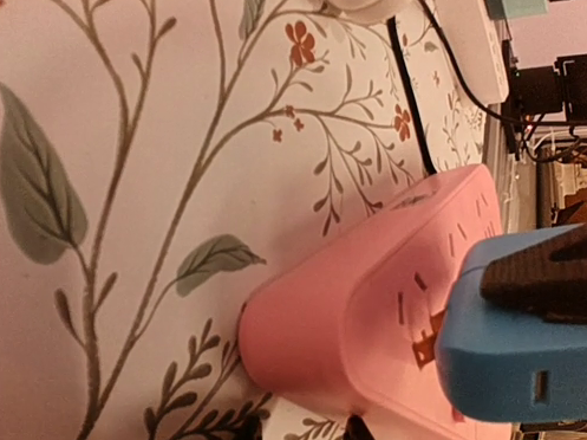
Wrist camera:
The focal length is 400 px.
Estimate the camera's range to point (x=468, y=345). No need to be exact. Answer: 6 centimeters
How far would I have to move to get from point (x=226, y=403) to point (x=252, y=288) in a straight line? No need to be exact. Answer: 3 centimeters
Is point (x=330, y=121) less than 30 centimeters from the camera? (yes/no) Answer: yes
What depth would a depth sensor at the camera report for point (x=72, y=289)? No need to be exact. Answer: 6 centimeters
Who's closer to the camera, point (x=252, y=288) or point (x=6, y=128)? Answer: point (x=6, y=128)
